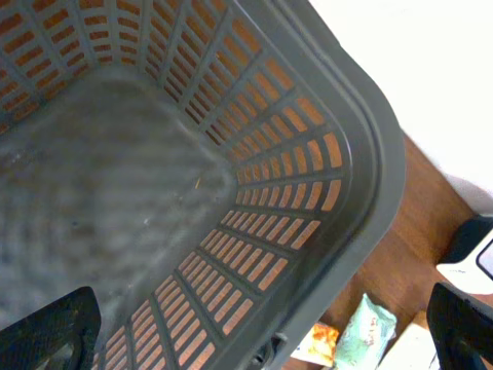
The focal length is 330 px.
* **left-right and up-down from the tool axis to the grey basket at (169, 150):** 12.1 cm to the left, then 7.2 cm down
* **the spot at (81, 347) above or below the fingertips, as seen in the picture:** below
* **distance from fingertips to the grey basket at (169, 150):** 35.3 cm
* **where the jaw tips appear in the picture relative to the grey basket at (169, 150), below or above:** below
